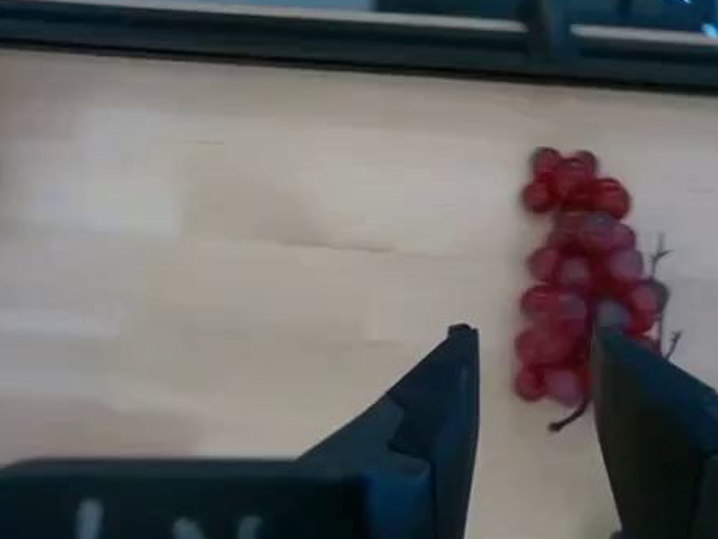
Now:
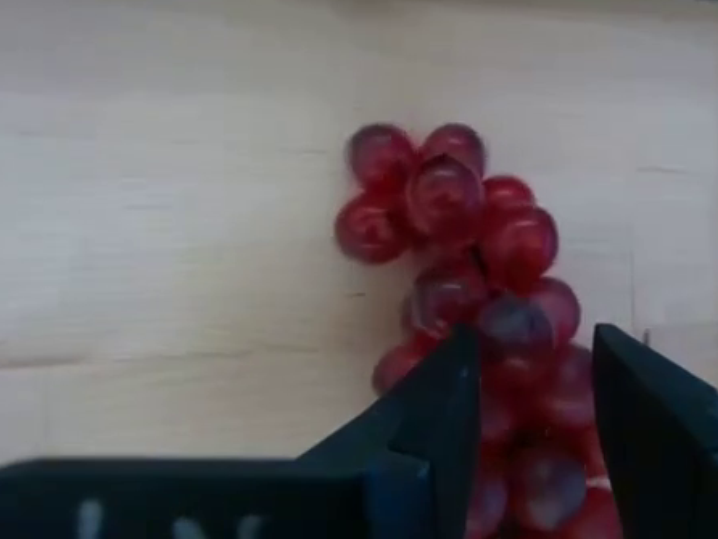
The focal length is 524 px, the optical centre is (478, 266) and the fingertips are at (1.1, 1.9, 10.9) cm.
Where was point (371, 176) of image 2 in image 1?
[539, 170]
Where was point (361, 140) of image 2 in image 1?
[536, 154]
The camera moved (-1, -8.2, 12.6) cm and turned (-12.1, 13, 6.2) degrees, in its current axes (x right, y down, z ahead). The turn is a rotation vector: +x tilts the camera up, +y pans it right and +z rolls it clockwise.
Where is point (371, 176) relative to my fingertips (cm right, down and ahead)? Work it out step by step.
In image 1: (539, 170)
Lens distortion: small
Without the rotation = (539, 170) rotated by (12.1, -13, -6.2) degrees = (402, 49)
Parallax in y = 49 - 176 = -127 px
Pixels from centre = 49 - 266 = -217 px
Depth = (focal length * move down - pixels from centre * move ahead) / parallax = (524 * (-8.2) - (-217) * 12.6) / (-127) = (-4296.8 - (-2734.2)) / (-127) = -1562.6 / (-127) = 12.3 cm
Right of the camera = (x - centre x) * depth / focal length = (371 - 478) * 12.3 / 524 = -2.5 cm
Down from the camera = (y - centre y) * depth / focal length = (176 - 266) * 12.3 / 524 = -2.1 cm
From the fingertips = (right, down, depth) - fingertips = (-2.5, -2.1, 12.3) - (1.1, 1.9, 10.9) = (-3.6, -4.0, 1.4) cm
Would closing now pinch that exact spot? no
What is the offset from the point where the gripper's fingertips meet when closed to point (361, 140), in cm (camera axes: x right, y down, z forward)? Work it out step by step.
In image 1: (536, 154)
Lens distortion: small
Without the rotation = (536, 154) rotated by (12.1, -13, -6.2) degrees = (396, 31)
Parallax in y = 31 - 140 = -109 px
Pixels from centre = 31 - 266 = -235 px
Depth = (focal length * move down - pixels from centre * move ahead) / parallax = (524 * (-8.2) - (-235) * 12.6) / (-109) = (-4296.8 - (-2961)) / (-109) = -1335.8 / (-109) = 12.3 cm
Right of the camera = (x - centre x) * depth / focal length = (361 - 478) * 12.3 / 524 = -2.7 cm
Down from the camera = (y - centre y) * depth / focal length = (140 - 266) * 12.3 / 524 = -3.0 cm
From the fingertips = (right, down, depth) - fingertips = (-2.7, -3.0, 12.3) - (1.1, 1.9, 10.9) = (-3.8, -4.9, 1.4) cm
Would closing now pinch that exact spot? no
